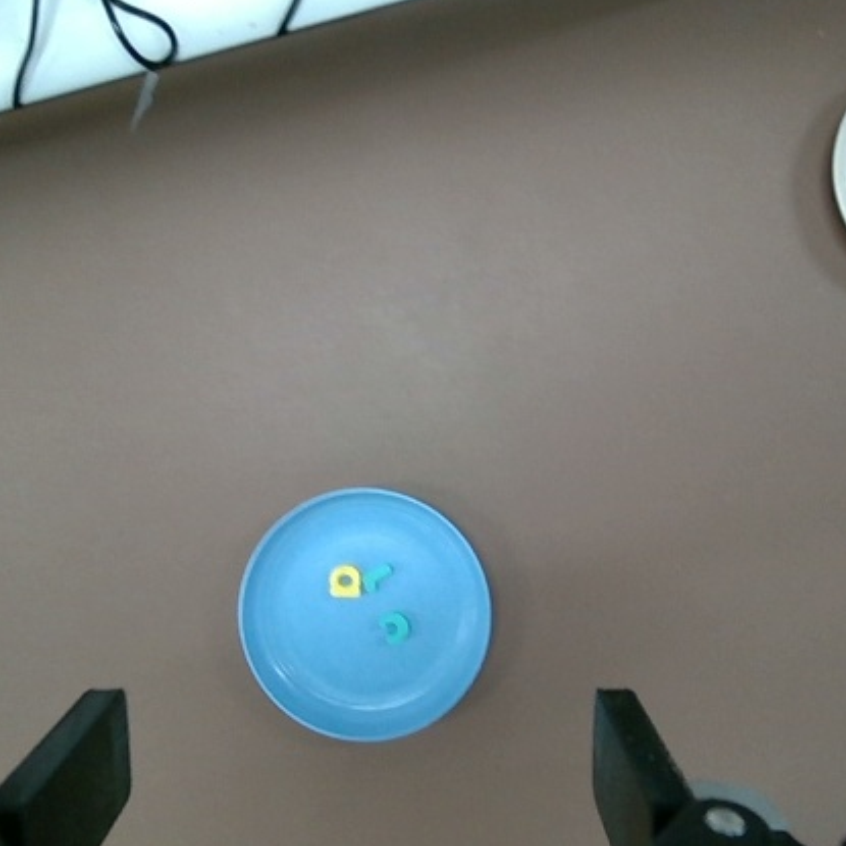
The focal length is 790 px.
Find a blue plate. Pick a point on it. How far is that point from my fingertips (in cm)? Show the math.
Where the fingertips would meet: pixel (364, 705), depth ≈ 16.4 cm
Blue plate: pixel (363, 592), depth ≈ 63.6 cm
Ahead = object depth - fingertip depth = 63.6 - 16.4 = 47.2 cm
Right of the fingertips ≈ -3.0 cm
Down from the fingertips ≈ 8.7 cm
Distance = √(ahead² + right² + down²) = √(47.2² + (-3.0)² + 8.7²) = 48.1 cm
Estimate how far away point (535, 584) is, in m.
0.639
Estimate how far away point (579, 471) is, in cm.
64.0
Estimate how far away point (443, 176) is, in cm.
64.8
